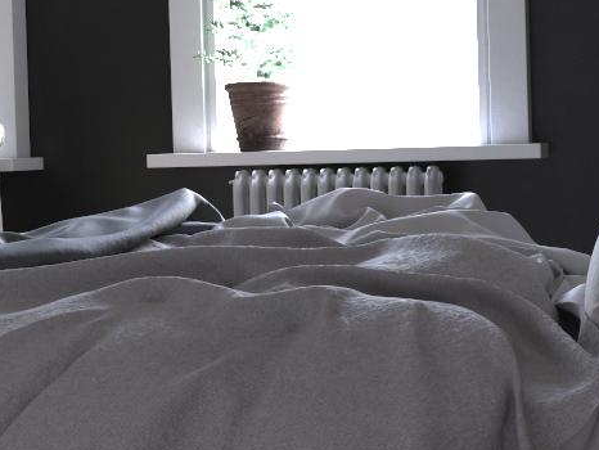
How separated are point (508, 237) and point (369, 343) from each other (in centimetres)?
108

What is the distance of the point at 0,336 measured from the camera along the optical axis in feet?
5.85

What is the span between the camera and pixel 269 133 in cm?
562

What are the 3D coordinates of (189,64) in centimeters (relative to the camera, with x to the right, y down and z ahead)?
(-57, -83, 588)

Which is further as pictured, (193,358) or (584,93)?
(584,93)

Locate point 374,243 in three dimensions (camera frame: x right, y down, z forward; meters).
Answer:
(0.15, 0.04, 2.32)

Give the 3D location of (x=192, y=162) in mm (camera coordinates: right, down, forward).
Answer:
(-537, -315, 5739)

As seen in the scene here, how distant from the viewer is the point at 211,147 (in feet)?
19.4

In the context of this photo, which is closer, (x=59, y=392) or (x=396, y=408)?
(x=396, y=408)

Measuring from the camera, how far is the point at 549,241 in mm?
5473

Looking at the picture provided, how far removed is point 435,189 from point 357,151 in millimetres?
418

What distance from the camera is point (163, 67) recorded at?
19.9ft

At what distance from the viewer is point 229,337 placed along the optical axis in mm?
1722

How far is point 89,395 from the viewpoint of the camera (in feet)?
5.41

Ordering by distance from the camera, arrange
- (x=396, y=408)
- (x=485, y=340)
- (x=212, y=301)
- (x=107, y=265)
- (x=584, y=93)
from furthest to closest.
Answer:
(x=584, y=93)
(x=107, y=265)
(x=212, y=301)
(x=485, y=340)
(x=396, y=408)

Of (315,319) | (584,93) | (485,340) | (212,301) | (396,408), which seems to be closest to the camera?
(396,408)

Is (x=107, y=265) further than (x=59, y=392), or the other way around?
(x=107, y=265)

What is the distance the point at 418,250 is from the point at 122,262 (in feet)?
1.83

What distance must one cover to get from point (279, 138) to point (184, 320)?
3906mm

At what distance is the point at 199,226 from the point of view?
10.1 feet

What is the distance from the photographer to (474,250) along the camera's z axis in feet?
6.77

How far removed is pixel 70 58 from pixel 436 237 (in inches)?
176

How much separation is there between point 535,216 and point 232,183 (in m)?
1.50
